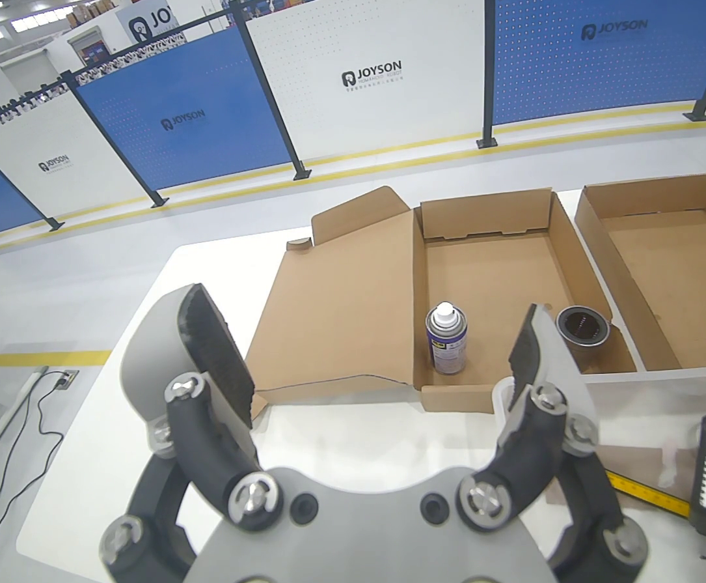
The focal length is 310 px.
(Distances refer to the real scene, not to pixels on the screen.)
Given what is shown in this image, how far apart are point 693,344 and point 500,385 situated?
27.7cm

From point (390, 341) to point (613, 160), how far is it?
221.2 centimetres

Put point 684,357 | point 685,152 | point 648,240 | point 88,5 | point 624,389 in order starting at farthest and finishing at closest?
point 88,5
point 685,152
point 648,240
point 684,357
point 624,389

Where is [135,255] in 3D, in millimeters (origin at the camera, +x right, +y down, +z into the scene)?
(-1621, -266, 2337)

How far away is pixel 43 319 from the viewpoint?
82.83 inches

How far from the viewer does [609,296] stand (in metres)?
0.395

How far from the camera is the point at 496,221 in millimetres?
494

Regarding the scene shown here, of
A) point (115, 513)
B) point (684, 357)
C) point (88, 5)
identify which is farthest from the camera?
point (88, 5)

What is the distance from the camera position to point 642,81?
1.791 m

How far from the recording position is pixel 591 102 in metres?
1.957

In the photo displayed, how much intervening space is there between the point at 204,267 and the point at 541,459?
2.320ft

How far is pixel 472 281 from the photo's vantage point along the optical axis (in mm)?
466

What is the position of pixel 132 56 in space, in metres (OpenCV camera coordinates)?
(-1.540, -1.627, 2.091)

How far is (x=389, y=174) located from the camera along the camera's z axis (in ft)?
7.215

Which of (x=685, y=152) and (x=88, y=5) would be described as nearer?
(x=685, y=152)

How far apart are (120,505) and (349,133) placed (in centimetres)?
246.7

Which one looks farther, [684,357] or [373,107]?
[373,107]

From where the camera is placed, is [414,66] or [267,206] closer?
[414,66]

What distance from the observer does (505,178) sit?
73.12 inches

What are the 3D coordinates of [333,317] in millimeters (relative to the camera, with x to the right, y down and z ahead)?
(-28, 38, 453)

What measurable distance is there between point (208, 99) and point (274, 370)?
8.343 feet

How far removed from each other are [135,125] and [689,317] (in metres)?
3.286

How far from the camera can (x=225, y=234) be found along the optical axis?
7.326ft
